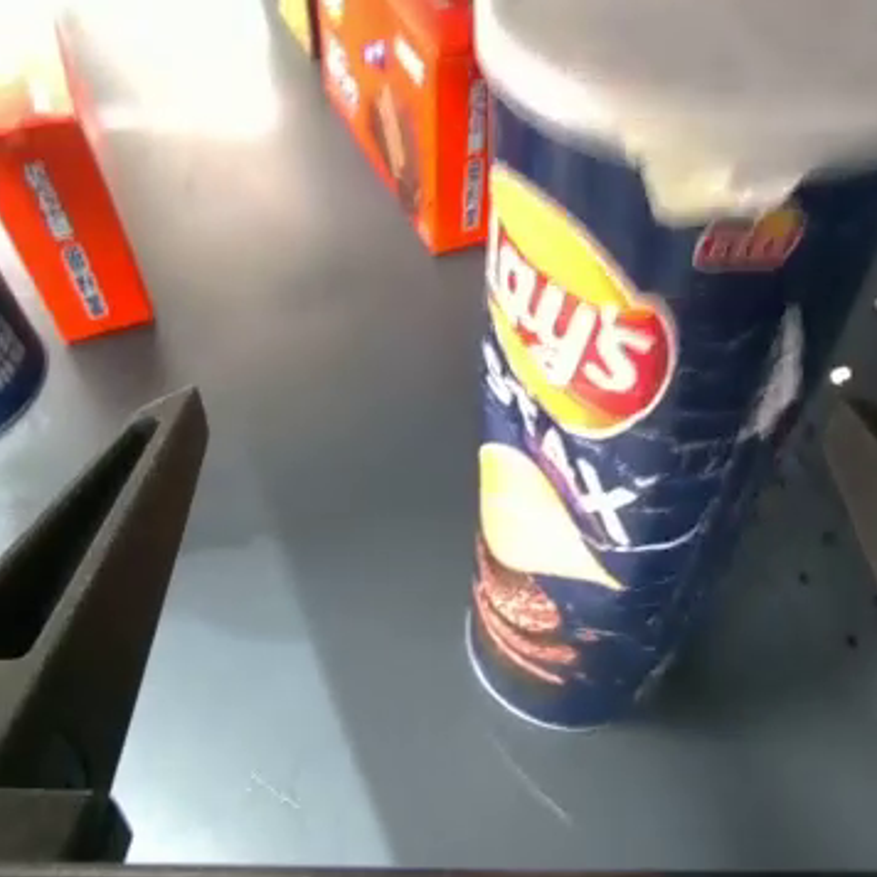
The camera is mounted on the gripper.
sensor-to-red box at pixel (28, 121) distance (cm): 28
the red box at pixel (28, 121) actual length (cm): 11
the red box at pixel (28, 121) width, estimated (cm): 4
